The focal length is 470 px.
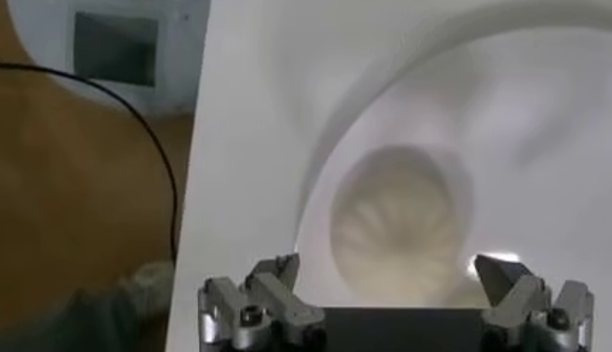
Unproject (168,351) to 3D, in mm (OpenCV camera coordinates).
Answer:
(-92, 119, 338)

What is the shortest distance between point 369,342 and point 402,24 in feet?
0.707

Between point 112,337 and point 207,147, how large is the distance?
812mm

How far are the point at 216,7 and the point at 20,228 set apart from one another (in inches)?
45.13

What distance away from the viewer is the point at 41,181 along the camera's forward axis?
1227 millimetres

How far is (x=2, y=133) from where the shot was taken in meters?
1.244

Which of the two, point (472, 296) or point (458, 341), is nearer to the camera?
point (458, 341)

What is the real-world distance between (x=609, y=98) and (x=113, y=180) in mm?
1122

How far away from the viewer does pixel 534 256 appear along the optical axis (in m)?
0.277

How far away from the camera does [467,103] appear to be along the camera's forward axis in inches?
10.74

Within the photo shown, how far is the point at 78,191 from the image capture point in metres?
1.206

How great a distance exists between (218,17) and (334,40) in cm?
8.2

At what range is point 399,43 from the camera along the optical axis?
297 mm

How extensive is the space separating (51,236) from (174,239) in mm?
320

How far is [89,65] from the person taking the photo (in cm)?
93.4

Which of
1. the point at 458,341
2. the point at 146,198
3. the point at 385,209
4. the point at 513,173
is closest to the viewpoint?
the point at 458,341

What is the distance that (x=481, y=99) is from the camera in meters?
0.271

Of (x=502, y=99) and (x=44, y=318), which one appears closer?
(x=502, y=99)

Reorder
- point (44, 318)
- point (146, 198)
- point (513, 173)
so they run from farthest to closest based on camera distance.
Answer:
point (146, 198) > point (44, 318) > point (513, 173)

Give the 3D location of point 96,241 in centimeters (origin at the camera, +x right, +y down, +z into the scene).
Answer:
(-49.6, 15.4, 120.3)

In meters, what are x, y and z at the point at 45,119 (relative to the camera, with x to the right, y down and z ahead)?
(-0.623, -0.138, 1.213)

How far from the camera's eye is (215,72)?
0.325 meters

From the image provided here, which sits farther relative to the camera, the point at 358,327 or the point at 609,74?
the point at 609,74
